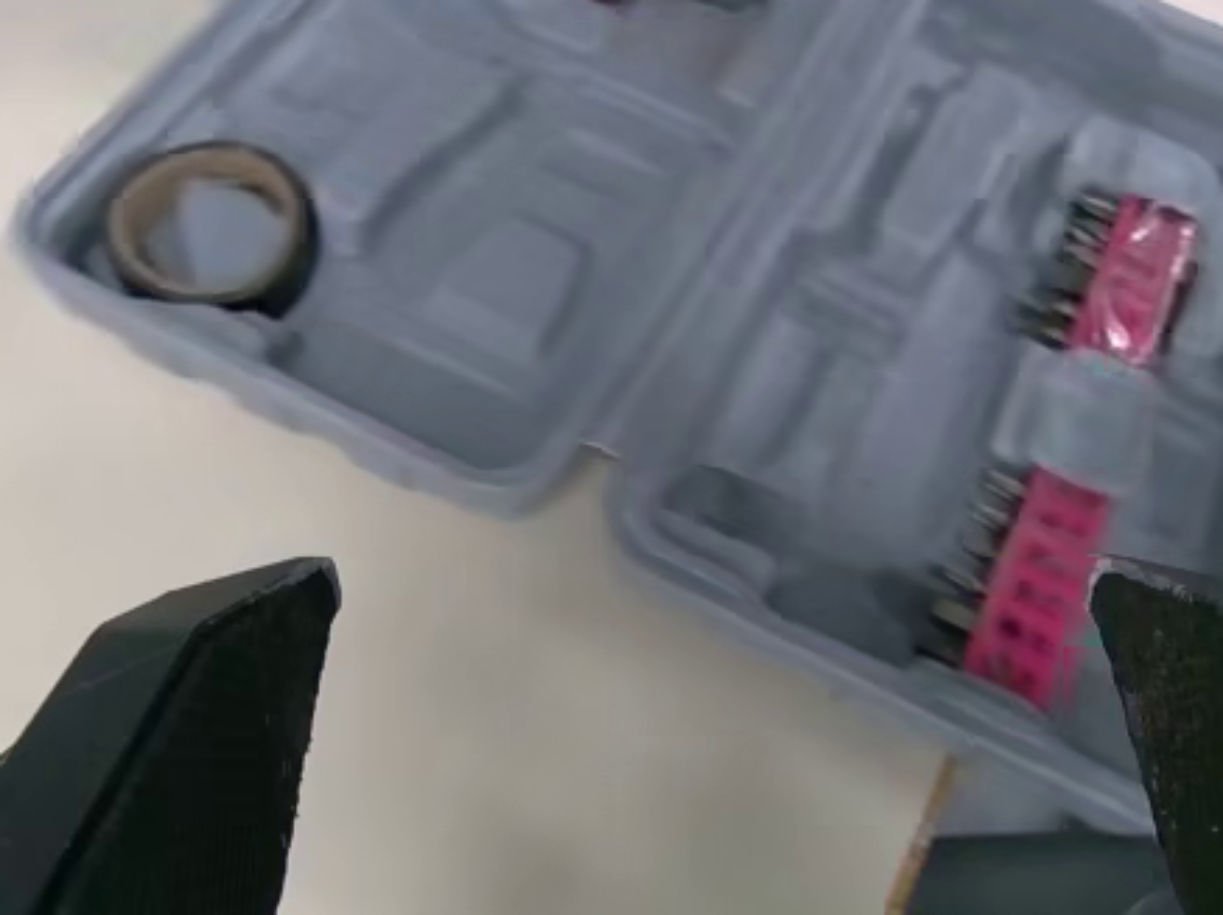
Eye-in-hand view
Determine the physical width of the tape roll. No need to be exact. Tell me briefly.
To grasp the tape roll, the gripper must open about 4 cm.
